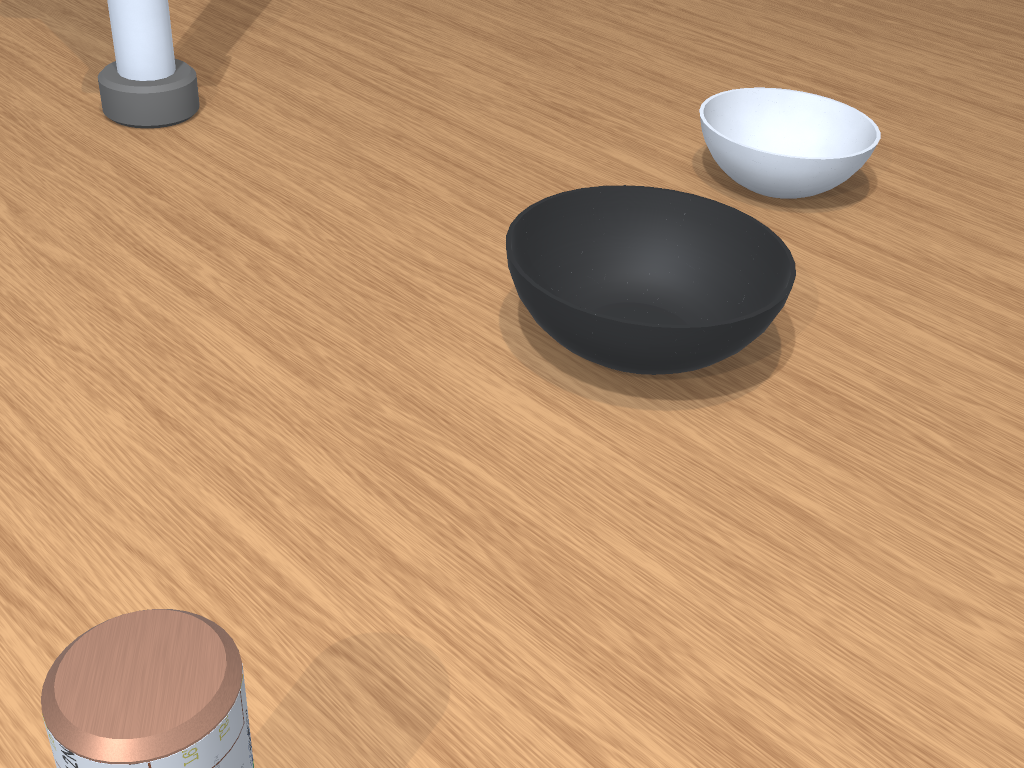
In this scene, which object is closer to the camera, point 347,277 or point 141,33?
point 347,277

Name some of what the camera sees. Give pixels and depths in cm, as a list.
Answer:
- bowl (647, 276): 74.9 cm

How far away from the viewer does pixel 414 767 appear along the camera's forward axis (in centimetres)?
44.8

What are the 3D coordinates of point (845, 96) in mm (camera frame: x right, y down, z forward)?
(313, -270, 1074)

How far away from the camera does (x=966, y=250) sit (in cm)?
83.4

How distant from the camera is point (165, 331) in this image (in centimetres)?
68.5

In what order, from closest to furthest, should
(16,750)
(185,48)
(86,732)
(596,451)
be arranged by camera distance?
1. (86,732)
2. (16,750)
3. (596,451)
4. (185,48)

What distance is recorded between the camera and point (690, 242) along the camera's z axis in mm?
746

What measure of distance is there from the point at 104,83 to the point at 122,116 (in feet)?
0.093

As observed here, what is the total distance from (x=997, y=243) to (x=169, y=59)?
2.150 feet

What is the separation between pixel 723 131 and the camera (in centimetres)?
92.6

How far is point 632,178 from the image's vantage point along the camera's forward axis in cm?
89.9

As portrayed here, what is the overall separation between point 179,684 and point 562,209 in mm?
481

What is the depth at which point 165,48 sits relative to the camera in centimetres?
90.6

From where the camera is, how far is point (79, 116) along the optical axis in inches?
36.63

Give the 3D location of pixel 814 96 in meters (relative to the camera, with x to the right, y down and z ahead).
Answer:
(0.246, -0.234, 0.930)

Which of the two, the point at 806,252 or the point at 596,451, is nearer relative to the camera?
the point at 596,451

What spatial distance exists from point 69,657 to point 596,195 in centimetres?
50.2
